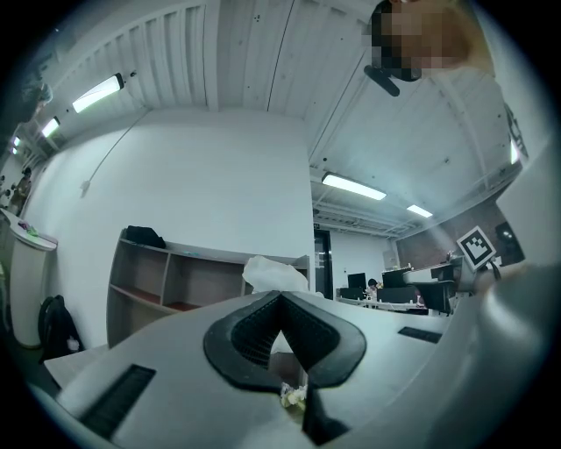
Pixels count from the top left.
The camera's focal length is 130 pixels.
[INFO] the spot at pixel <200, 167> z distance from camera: 736 millimetres.
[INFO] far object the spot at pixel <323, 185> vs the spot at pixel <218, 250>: The spot at pixel <323, 185>.
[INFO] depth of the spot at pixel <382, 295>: 1726 millimetres.
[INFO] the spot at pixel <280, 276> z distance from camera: 109 millimetres.
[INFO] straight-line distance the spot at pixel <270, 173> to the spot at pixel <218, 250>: 570 millimetres.
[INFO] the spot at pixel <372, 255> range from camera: 3706 millimetres.
